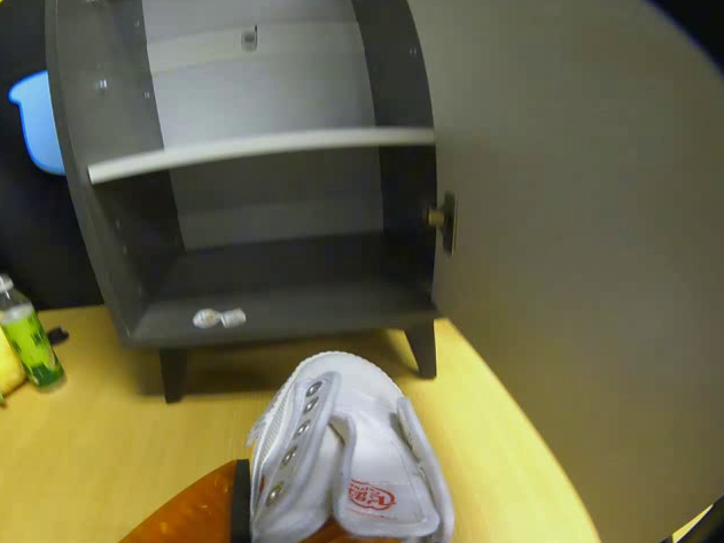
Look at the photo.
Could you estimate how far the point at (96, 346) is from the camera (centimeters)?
50.7 centimeters

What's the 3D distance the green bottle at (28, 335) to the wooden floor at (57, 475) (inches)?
9.0 inches

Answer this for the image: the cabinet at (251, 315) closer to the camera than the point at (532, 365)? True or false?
False

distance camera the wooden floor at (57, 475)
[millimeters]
248 millimeters

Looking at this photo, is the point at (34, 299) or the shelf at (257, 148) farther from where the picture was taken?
The point at (34, 299)

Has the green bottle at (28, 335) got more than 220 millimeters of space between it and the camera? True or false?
True

